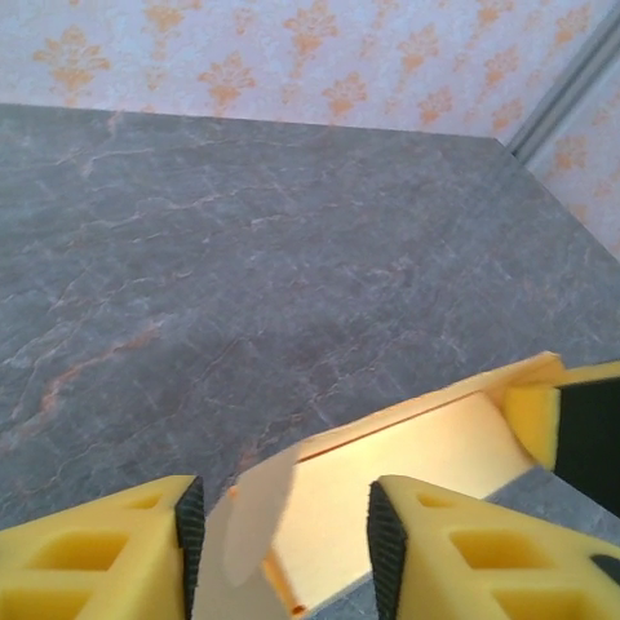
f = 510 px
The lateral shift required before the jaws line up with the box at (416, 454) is 2 inches right.
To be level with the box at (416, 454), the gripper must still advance 3 inches.
